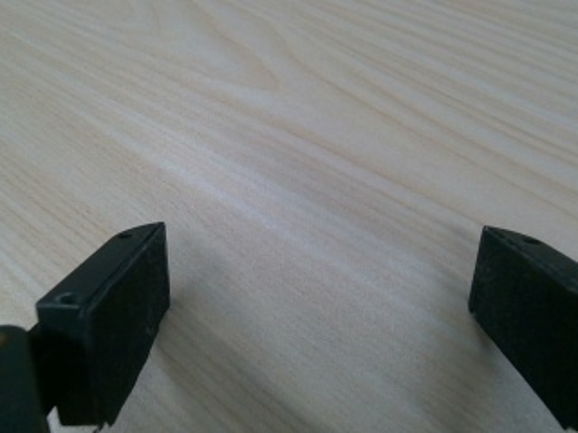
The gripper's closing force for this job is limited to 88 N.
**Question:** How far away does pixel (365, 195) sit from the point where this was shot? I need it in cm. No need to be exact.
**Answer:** about 12 centimetres

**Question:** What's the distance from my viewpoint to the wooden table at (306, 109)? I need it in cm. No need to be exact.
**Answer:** about 14 centimetres

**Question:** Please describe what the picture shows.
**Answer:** The picture shows two black gripper fingers, one on each side, above a light-coloured surface with a wood grain and nothing resting between them.

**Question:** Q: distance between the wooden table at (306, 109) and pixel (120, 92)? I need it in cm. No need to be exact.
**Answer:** about 7 centimetres

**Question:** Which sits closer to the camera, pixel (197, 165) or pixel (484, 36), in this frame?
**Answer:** pixel (197, 165)

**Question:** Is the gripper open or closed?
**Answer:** The gripper is open.

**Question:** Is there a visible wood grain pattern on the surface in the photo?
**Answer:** Yes, the surface shows a visible wood grain pattern.

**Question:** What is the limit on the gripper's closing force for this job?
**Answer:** The closing force is limited to 88 N.

